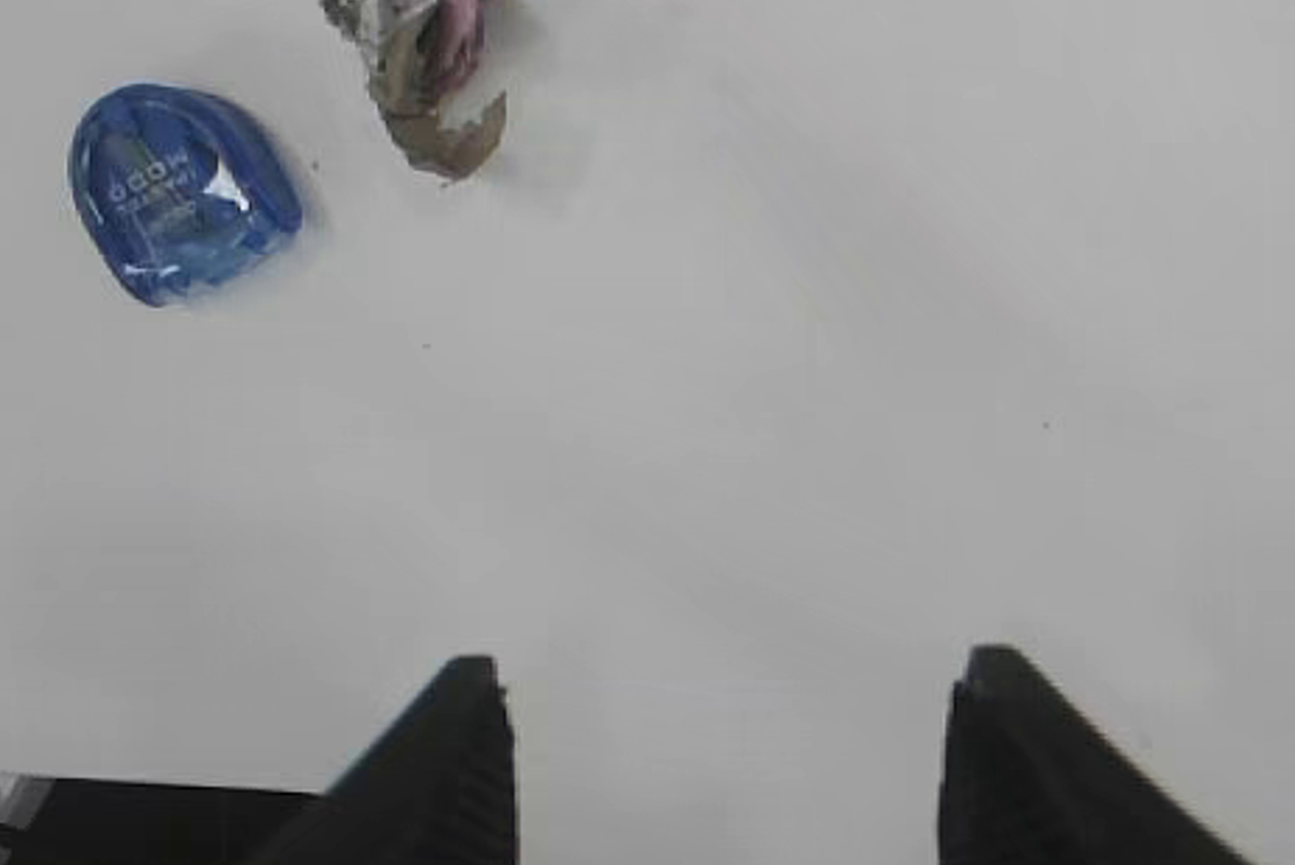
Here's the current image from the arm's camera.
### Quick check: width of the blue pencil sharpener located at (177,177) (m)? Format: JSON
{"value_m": 0.038}

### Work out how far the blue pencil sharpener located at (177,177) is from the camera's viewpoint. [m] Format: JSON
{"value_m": 0.266}

